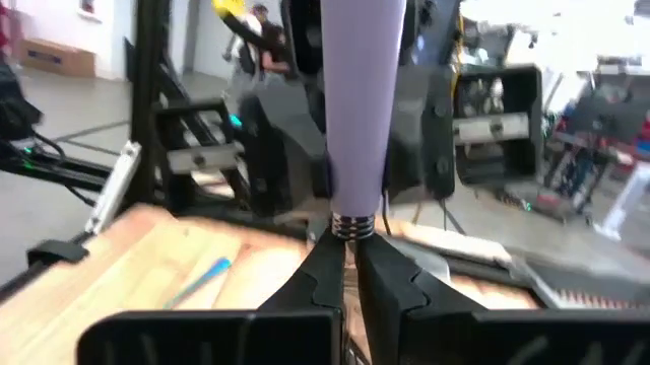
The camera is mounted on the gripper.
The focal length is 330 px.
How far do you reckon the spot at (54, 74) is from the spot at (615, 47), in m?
They're about 7.179m apart.
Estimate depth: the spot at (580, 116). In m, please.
Estimated at 3.919m.
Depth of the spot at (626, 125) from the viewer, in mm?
About 3581mm from the camera.
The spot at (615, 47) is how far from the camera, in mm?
About 4099mm.
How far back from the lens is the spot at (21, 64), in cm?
Roughly 406.5cm.
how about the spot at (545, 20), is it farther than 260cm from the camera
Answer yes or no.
yes
